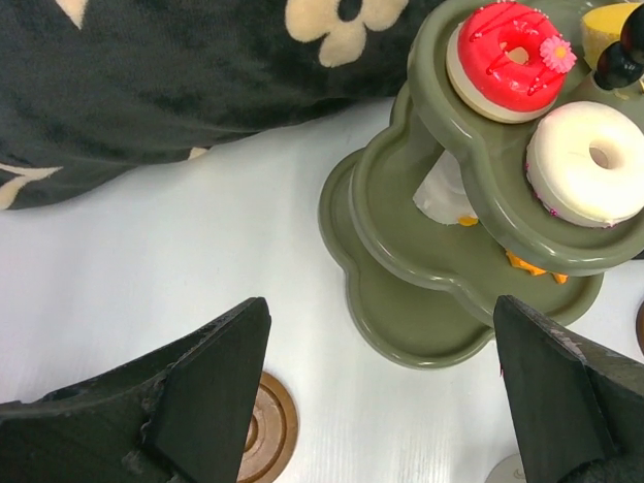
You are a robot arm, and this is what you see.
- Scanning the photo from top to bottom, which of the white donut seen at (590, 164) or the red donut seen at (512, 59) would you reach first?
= the red donut
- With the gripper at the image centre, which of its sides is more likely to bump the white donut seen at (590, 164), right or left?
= right
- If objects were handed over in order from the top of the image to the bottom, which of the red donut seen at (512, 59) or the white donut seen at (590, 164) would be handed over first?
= the red donut
